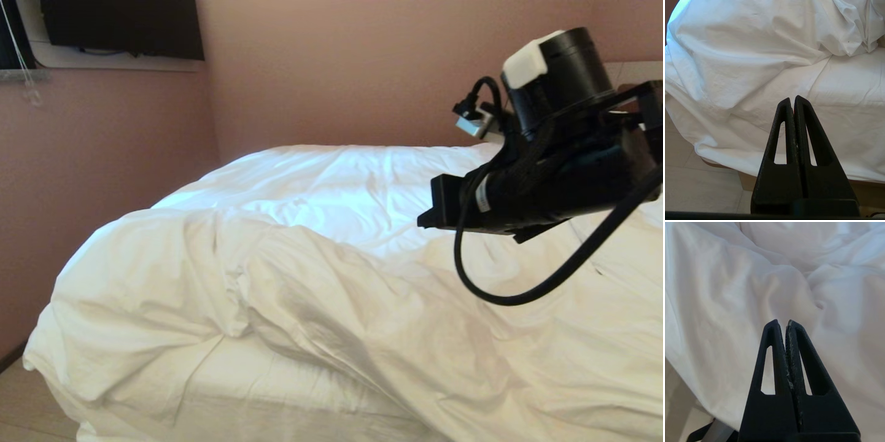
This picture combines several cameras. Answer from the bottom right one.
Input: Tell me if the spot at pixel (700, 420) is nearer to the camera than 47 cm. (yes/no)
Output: no
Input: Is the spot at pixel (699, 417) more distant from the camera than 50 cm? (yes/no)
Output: yes
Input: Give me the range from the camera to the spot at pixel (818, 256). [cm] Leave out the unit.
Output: 33.1
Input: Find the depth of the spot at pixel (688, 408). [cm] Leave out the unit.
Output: 106.4
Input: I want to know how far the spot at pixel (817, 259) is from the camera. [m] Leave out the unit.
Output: 0.331
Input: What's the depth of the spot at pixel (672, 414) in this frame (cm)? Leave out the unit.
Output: 108.9
